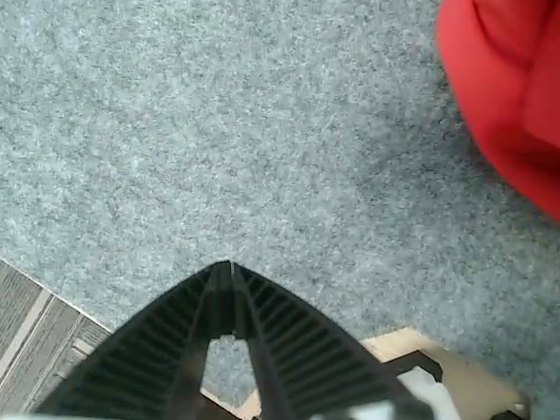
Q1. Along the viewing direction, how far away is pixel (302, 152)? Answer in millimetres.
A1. 218 millimetres.

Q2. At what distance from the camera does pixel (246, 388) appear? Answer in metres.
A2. 0.25 metres.

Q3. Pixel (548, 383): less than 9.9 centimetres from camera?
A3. No.

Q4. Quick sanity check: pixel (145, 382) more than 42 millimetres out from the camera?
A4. Yes.

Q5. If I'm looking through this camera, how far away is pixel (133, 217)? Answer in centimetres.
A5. 23 centimetres.

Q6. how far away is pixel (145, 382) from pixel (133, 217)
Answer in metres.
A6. 0.15 metres.

